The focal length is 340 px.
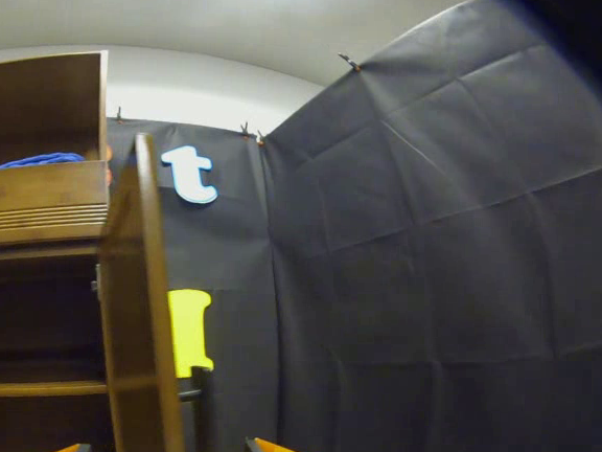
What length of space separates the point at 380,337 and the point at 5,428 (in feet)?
3.249

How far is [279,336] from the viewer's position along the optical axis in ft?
3.680

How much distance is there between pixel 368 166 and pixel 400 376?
0.639m

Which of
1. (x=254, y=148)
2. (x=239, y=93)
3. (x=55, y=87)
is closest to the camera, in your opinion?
(x=55, y=87)

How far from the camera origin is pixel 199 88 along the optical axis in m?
1.911

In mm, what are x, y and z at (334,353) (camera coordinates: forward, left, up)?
(935, -122, -407)

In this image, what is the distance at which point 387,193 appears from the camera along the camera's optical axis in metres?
0.926

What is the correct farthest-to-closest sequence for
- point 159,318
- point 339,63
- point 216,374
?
1. point 339,63
2. point 216,374
3. point 159,318

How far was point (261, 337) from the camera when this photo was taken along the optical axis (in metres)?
1.087

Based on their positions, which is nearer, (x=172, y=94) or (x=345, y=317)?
(x=345, y=317)

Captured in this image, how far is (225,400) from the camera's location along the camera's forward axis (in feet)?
3.035

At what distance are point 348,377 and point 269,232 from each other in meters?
0.666

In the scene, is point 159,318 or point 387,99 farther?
point 387,99

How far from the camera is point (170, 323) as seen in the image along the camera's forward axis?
0.158 metres

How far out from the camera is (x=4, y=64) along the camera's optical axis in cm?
48.3

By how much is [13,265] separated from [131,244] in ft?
1.191

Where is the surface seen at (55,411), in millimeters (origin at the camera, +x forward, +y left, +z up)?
(496, 528, -480)

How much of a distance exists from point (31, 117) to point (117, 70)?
4.195 feet

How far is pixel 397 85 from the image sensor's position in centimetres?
92.1

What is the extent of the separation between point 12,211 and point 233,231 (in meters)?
0.874

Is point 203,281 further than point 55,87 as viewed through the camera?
Yes

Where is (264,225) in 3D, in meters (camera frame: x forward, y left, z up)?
(1.295, 0.138, 0.001)

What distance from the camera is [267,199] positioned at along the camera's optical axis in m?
1.357
